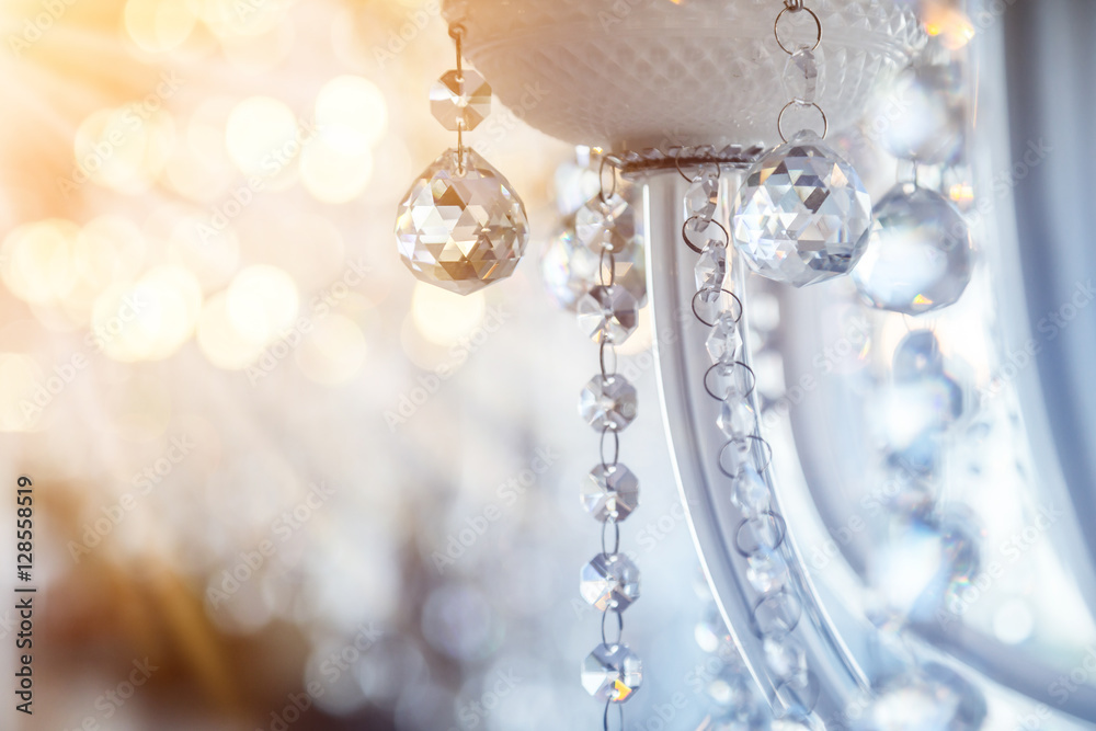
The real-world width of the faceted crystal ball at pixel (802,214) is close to 3 cm.
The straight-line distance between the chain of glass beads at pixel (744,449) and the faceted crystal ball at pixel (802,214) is 14 cm.
